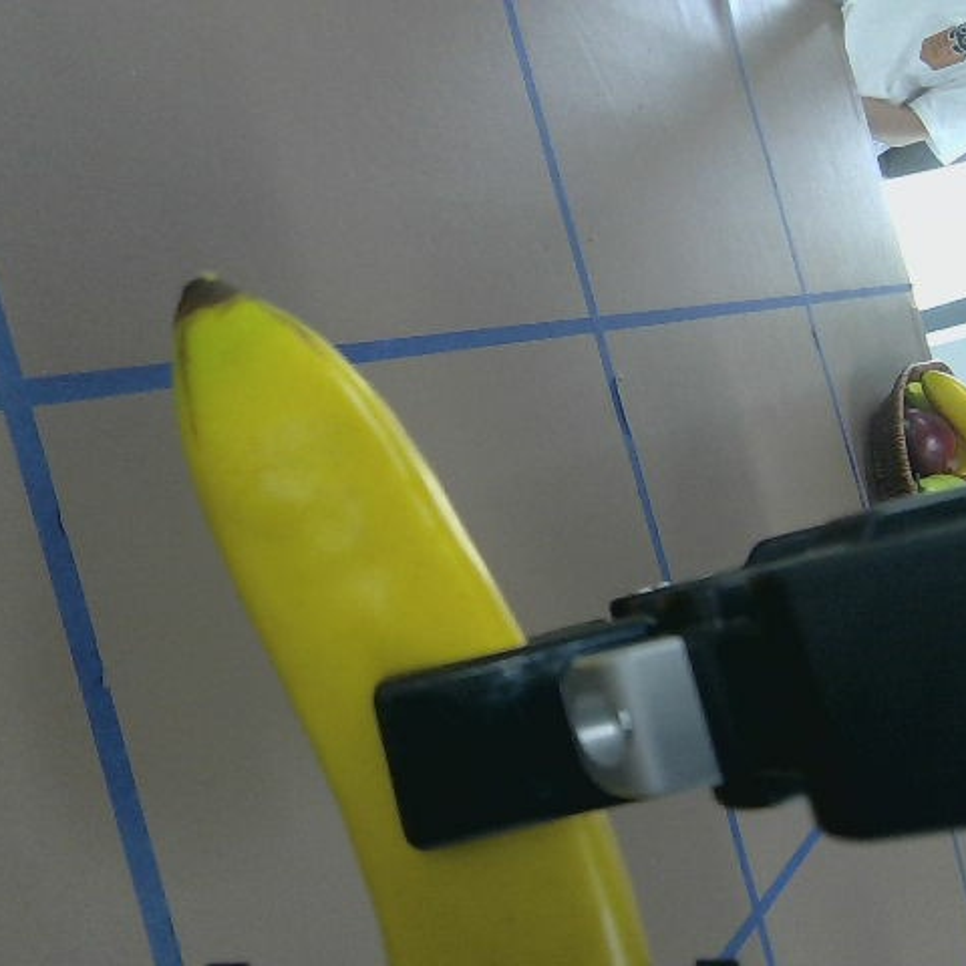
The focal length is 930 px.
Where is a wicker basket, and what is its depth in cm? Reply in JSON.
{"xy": [886, 443], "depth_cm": 92.5}
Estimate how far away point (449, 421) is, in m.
0.48
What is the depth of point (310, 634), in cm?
12.7
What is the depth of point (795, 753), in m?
0.10
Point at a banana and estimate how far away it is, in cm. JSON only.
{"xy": [363, 582], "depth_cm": 12.7}
